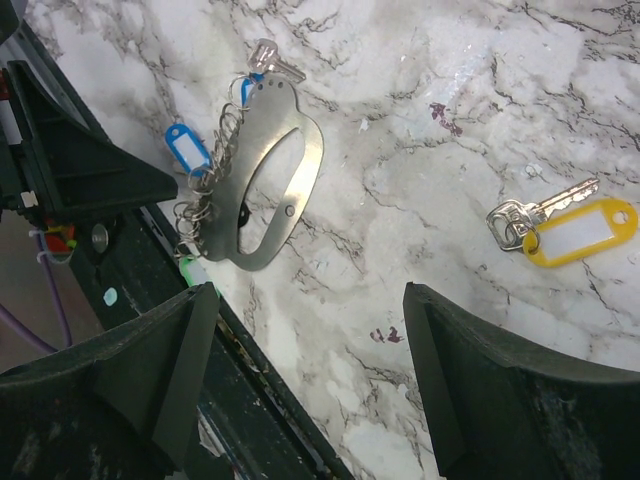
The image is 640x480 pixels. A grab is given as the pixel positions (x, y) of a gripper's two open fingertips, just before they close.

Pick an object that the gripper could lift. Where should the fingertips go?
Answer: [[169, 163], [215, 125]]

